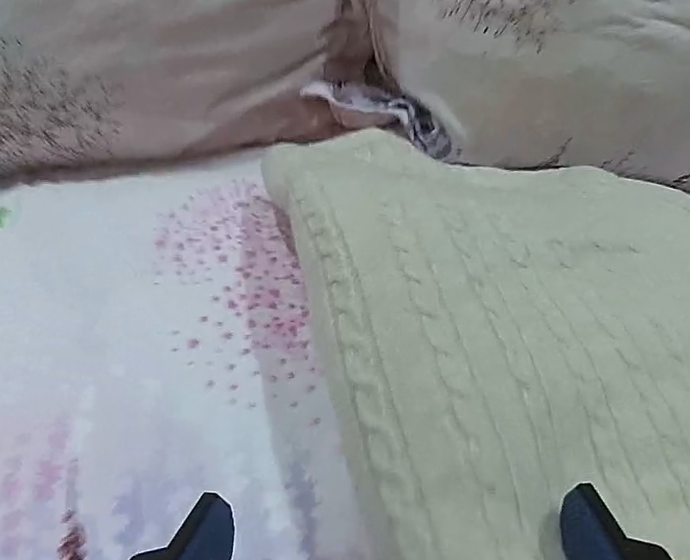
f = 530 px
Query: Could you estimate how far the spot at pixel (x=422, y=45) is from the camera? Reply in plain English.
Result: The spot at pixel (x=422, y=45) lies at roughly 298 millimeters from the camera.
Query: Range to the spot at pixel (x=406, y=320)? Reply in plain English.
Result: By my estimate, the spot at pixel (x=406, y=320) is 138 millimeters from the camera.
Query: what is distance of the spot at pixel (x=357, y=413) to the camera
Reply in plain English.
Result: The spot at pixel (x=357, y=413) is at a depth of 126 millimeters.
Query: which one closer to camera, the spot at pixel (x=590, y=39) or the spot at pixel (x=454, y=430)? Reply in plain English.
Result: Between the spot at pixel (x=454, y=430) and the spot at pixel (x=590, y=39), the nearer to the camera turns out to be the spot at pixel (x=454, y=430).
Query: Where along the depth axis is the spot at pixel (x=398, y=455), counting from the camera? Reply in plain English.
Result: Along the camera's viewing axis, the spot at pixel (x=398, y=455) is 114 millimeters out.
